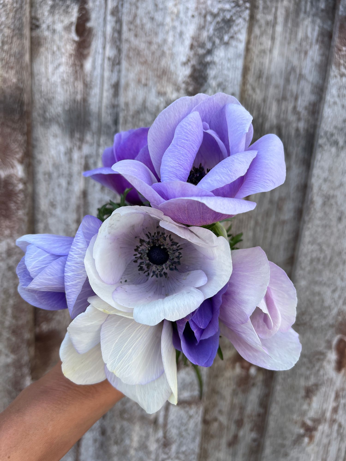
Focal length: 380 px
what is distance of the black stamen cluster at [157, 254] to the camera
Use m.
Looks like 0.225 m.

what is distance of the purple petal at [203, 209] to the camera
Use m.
Looks like 0.183 m.

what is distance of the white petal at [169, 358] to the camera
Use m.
Looks like 0.201 m.

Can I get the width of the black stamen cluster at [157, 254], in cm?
2.8 cm, roughly.

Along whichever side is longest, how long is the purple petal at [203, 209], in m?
Around 0.049 m, longest side.

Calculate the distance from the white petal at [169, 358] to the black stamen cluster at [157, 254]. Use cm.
Estimated: 6.0 cm.

